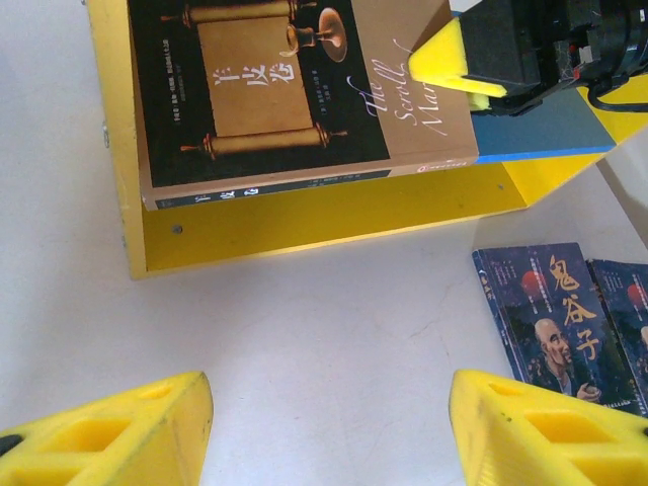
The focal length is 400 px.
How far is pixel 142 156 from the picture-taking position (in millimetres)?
215

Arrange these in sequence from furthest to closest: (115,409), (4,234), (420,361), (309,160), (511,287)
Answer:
1. (511,287)
2. (420,361)
3. (4,234)
4. (309,160)
5. (115,409)

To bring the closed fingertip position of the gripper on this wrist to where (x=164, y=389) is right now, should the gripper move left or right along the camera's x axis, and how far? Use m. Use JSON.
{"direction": "left", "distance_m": 0.035}

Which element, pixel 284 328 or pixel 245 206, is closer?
pixel 284 328

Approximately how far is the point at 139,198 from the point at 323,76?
134 mm

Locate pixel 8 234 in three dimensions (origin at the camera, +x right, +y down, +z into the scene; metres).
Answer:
(-0.255, -0.007, 0.318)

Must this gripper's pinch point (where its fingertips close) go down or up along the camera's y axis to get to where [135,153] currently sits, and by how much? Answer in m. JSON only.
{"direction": "up", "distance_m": 0.080}

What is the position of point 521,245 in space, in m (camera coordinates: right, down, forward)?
(0.259, 0.004, 0.521)

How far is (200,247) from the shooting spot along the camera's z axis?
1.174 ft

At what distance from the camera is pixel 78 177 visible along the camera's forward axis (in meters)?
0.36

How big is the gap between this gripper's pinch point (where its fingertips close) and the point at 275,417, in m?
0.26

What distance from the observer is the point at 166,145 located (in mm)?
219

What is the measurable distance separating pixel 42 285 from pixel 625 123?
1.917ft

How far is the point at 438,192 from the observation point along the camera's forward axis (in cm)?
49.5

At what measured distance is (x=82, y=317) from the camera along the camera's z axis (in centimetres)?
31.0

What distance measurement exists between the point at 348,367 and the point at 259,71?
0.26m

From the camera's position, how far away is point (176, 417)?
0.07 m

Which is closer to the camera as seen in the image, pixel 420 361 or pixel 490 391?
pixel 490 391

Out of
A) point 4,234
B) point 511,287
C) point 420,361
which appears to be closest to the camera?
point 4,234

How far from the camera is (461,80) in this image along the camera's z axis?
0.811 feet

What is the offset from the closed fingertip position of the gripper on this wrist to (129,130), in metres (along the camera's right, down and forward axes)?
(-0.093, -0.087, 0.092)

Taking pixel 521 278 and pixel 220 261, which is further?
pixel 521 278

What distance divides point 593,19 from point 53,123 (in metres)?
0.44

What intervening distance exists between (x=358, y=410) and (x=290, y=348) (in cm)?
8.1

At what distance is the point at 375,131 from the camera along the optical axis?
0.25 meters

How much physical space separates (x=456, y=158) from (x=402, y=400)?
23.0cm

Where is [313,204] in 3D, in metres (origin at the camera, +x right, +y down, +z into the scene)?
(-0.012, -0.041, 0.422)
